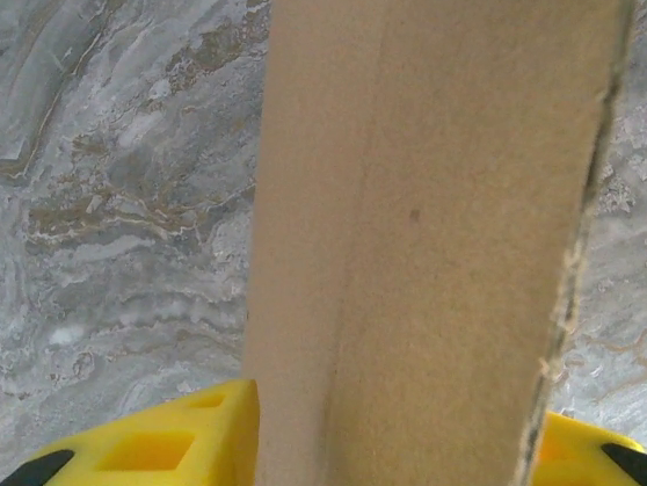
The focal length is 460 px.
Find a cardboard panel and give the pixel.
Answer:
(437, 208)

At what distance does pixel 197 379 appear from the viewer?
29.6cm

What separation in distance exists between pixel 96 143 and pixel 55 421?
0.672ft

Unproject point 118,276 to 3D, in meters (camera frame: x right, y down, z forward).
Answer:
(-0.141, 0.023, 0.315)

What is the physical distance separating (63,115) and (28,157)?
44 millimetres

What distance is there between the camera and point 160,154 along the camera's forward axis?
30.4cm

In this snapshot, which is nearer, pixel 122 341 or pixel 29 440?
pixel 122 341

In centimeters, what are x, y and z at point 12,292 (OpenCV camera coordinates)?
(-23.8, 3.8, 34.6)

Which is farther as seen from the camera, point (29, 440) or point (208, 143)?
point (29, 440)

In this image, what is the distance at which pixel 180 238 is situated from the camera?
0.299m

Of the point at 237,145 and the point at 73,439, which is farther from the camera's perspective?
the point at 237,145

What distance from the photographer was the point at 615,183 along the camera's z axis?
22.1cm

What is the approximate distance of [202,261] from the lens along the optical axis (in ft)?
0.965

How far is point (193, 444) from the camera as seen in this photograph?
67mm

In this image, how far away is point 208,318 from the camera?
293 mm

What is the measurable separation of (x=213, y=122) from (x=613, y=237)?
237mm

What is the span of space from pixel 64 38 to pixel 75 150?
0.276 ft

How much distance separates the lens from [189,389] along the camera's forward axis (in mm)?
298
